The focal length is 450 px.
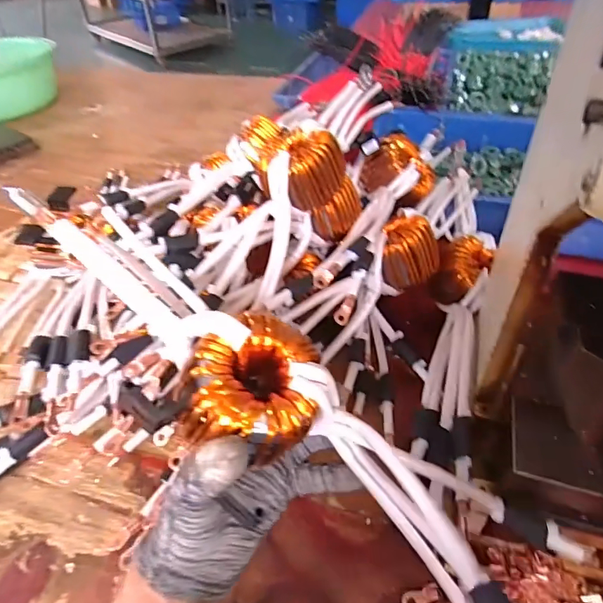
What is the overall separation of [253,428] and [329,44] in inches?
44.01

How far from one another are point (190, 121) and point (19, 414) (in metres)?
0.770

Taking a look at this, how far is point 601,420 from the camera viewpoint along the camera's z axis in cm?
22.5

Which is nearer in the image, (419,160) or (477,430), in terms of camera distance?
(477,430)

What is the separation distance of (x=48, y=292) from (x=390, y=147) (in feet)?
1.404

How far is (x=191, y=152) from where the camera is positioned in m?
0.847

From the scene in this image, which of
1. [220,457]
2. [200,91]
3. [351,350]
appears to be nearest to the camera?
[220,457]

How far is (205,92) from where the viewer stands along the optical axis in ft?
3.573

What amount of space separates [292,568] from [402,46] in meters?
1.105

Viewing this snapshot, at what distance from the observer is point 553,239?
25.9 centimetres

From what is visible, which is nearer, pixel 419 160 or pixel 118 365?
pixel 118 365

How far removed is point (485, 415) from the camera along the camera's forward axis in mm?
356

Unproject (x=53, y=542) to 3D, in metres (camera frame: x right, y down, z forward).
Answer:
(-0.191, 0.185, 0.356)

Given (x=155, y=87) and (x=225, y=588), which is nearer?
(x=225, y=588)

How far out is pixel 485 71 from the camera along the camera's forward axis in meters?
0.926

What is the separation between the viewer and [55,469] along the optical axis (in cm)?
39.9

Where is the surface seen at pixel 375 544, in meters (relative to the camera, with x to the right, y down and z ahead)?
(0.056, 0.181, 0.341)

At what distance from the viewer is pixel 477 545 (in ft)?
1.089

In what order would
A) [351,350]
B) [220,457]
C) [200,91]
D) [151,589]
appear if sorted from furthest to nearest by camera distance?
[200,91], [351,350], [151,589], [220,457]

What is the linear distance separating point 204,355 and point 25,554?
244 millimetres

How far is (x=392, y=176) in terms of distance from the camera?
502 millimetres

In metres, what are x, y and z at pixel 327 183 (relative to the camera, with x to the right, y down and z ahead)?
(0.026, -0.114, 0.430)

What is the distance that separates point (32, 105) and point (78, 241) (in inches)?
40.27
